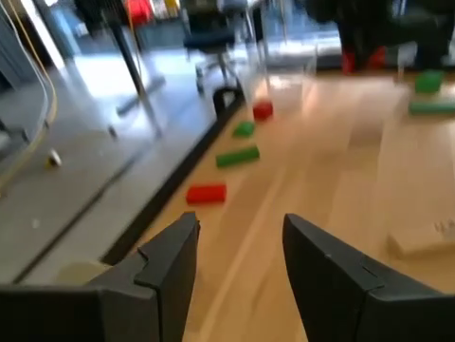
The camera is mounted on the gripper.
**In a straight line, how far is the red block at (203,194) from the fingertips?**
366 mm

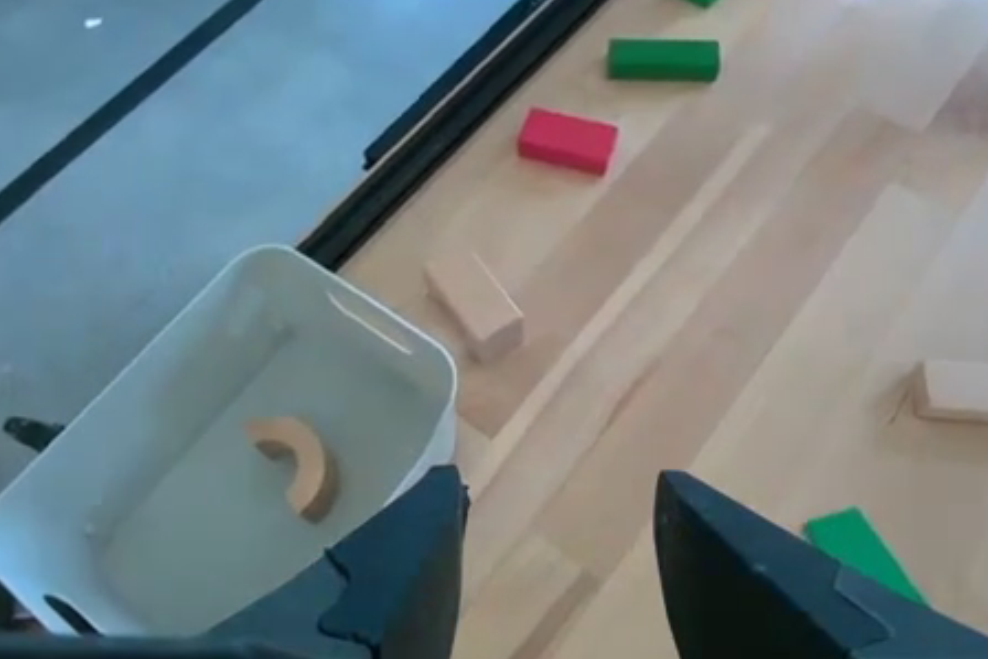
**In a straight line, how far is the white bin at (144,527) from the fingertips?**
349 mm

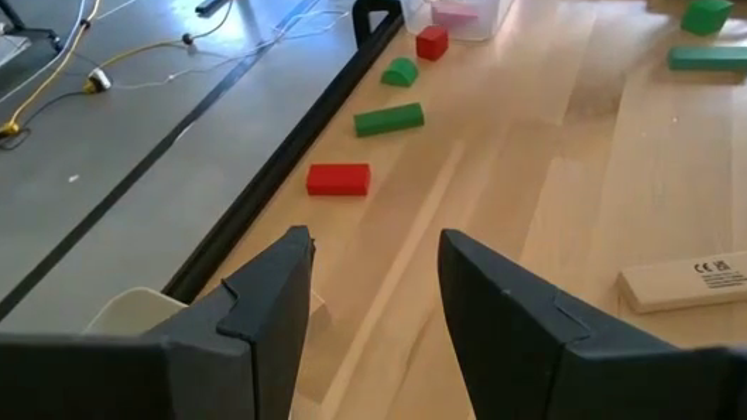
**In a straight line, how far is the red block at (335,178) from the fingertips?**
348 mm

